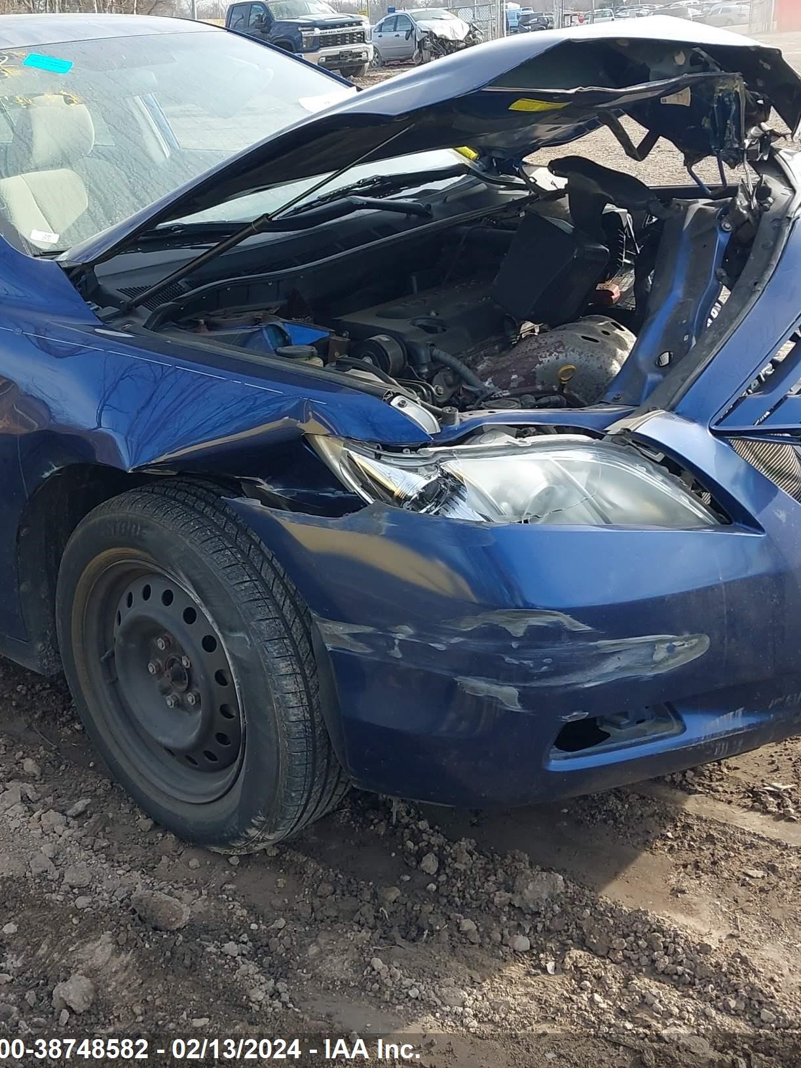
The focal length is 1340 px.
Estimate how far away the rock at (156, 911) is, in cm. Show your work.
Opposite edges: (130, 898), (187, 922)
Actual span ≈ 12.5 cm
Apparent span = √((187 − 130)² + (922 − 898)²) = 62 px
Distance from the camera = focal length × actual span / apparent span = 1340 × 12.5 / 62 = 270.2 cm
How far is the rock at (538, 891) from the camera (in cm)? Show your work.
Opposite edges: (513, 889), (564, 889)
Actual span ≈ 10.2 cm
Apparent span = 564 − 513 = 51 px
Distance from the camera = focal length × actual span / apparent span = 1340 × 10.2 / 51 = 268.0 cm
